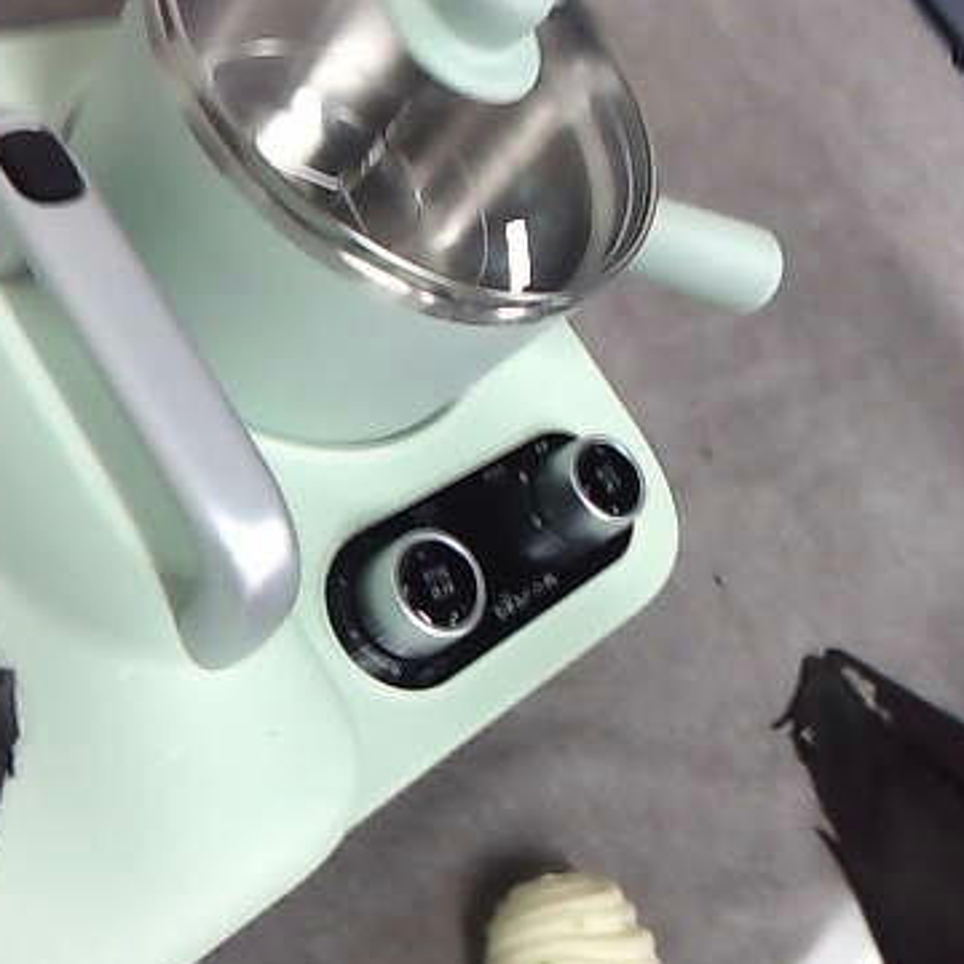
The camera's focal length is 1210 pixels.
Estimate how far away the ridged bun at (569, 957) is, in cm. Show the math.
Physical span ~ 5.3 cm
Endpoints: (483, 957), (657, 957)
Apparent span = 657 - 483 = 174 px
Depth = focal length * physical span / apparent span = 1210 * 5.3 / 174 = 36.9 cm
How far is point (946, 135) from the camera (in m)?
0.819
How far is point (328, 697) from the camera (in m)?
0.295
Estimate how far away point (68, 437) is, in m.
0.289
